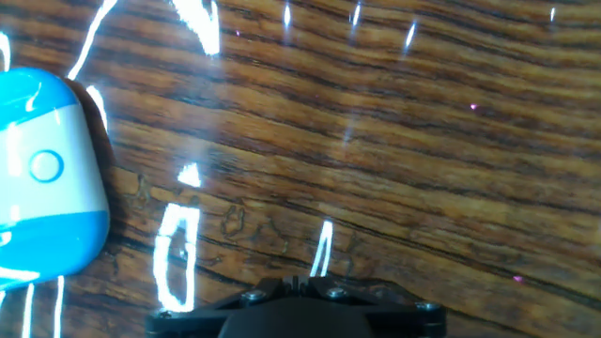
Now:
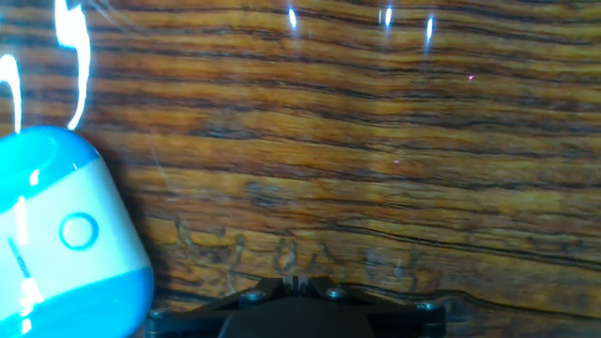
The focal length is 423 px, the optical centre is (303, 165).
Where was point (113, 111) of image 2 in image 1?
[99, 64]
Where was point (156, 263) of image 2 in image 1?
[113, 209]
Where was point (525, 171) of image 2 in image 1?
[475, 179]
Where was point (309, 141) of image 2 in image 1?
[272, 119]
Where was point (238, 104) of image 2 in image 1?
[212, 75]
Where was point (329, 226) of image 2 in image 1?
[278, 202]
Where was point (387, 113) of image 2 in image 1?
[350, 103]
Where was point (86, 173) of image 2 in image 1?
[62, 116]
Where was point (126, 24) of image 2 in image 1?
out of view
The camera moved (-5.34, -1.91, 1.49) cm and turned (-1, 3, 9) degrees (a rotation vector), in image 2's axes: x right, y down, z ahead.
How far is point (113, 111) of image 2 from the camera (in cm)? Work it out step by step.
Same point in image 1: (99, 64)
Lens distortion: small
Without the rotation = (99, 64) rotated by (1, -3, -9) degrees = (56, 89)
Shift in x = 56 - 113 = -57 px
Pixels from centre = 56 - 303 = -247 px
Depth = (focal length · move right - pixels from centre · move ahead) / shift = (423 · (-5.34) - (-247) · 1.49) / (-57) = (-2258.82 - (-368.03)) / (-57) = -1890.79 / (-57) = 33.2 cm
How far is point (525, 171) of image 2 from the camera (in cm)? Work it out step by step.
Same point in image 1: (475, 179)
Lens distortion: small
Without the rotation = (475, 179) rotated by (1, -3, -9) degrees = (449, 147)
Shift in x = 449 - 525 = -76 px
Pixels from centre = 449 - 303 = 146 px
Depth = (focal length · move right - pixels from centre · move ahead) / shift = (423 · (-5.34) - 146 · 1.49) / (-76) = (-2258.82 - 217.54) / (-76) = -2476.36 / (-76) = 32.6 cm
